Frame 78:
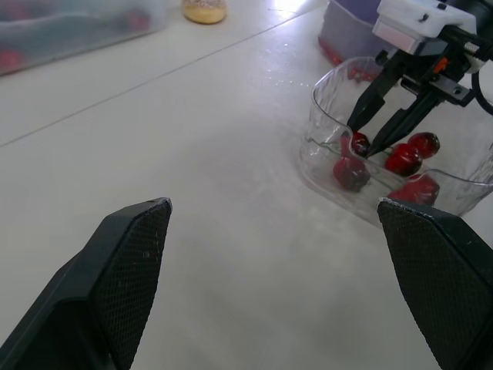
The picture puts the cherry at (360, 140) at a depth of 29.2 cm.
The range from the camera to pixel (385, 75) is 26.0 cm.
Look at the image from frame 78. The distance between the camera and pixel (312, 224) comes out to 24.2 cm.
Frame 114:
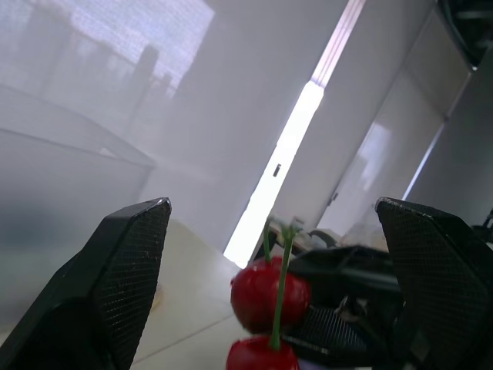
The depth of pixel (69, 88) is 68.1 cm.
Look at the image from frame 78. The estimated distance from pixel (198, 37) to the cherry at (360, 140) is 31.7 cm.
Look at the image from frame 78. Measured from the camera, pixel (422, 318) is 7.6 cm away.
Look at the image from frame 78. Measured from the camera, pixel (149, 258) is 8.1 cm away.
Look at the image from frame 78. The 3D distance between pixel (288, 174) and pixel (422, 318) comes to 20.8 cm.
